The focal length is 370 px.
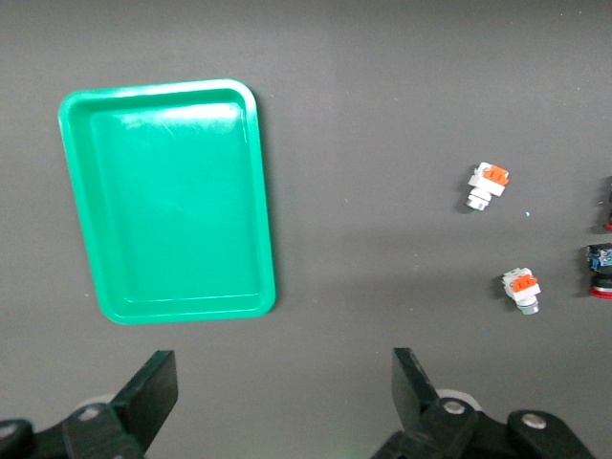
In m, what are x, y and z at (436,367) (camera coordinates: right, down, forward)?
(0.204, 0.215, 0.590)

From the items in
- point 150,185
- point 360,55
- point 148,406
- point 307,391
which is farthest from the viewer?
point 307,391

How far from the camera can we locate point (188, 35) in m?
0.485

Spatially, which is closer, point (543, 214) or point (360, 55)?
point (360, 55)

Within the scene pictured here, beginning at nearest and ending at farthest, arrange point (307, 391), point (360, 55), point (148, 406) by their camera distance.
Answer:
point (148, 406) < point (360, 55) < point (307, 391)

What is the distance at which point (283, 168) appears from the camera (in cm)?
52.3

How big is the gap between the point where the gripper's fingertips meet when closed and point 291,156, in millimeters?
393

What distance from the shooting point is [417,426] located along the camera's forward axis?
0.099 m

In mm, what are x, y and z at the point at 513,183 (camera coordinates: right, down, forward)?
(291, -72, 523)

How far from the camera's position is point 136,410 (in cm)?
11.7

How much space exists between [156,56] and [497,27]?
0.450 m

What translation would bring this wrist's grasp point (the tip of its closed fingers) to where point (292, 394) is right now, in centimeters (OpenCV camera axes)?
(-1.7, 20.2, 44.2)

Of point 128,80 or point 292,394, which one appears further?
point 292,394

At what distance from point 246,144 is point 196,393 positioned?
41.1 cm

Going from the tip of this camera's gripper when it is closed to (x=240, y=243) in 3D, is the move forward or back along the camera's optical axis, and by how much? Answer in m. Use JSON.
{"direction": "forward", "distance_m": 0.383}

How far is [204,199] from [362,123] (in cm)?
24.8

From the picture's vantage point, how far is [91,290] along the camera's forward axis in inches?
22.46

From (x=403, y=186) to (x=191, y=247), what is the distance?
321 mm

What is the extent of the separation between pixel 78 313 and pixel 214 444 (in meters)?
0.315

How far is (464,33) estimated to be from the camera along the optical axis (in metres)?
0.479

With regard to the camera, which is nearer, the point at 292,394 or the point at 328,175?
the point at 328,175

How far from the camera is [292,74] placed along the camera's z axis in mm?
494

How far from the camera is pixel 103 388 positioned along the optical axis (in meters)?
0.611

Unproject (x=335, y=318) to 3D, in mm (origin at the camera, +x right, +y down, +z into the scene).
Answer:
(41, 132, 574)

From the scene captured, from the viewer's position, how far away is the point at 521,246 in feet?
1.782

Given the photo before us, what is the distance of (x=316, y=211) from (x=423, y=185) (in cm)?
15.7

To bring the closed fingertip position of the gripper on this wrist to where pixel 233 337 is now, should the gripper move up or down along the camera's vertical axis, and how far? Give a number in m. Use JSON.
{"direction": "down", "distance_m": 0.101}
